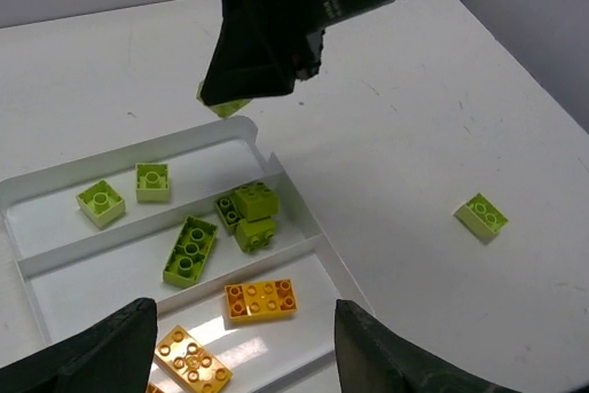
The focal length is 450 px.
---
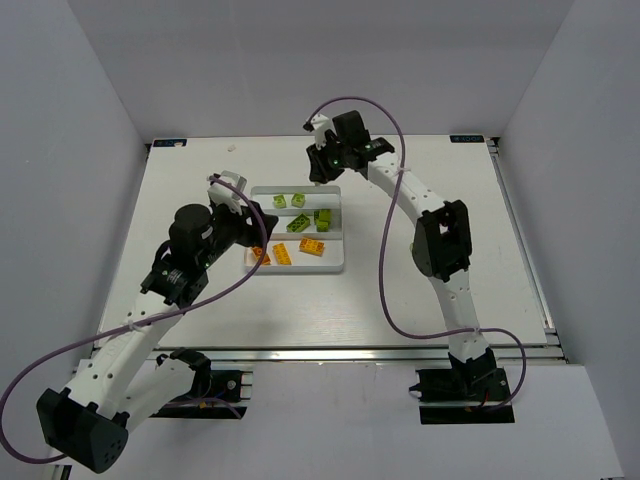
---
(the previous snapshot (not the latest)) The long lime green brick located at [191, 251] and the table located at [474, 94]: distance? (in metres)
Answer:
Roughly 0.480 m in a straight line.
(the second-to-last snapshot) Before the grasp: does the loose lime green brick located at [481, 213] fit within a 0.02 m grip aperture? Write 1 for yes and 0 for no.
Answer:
0
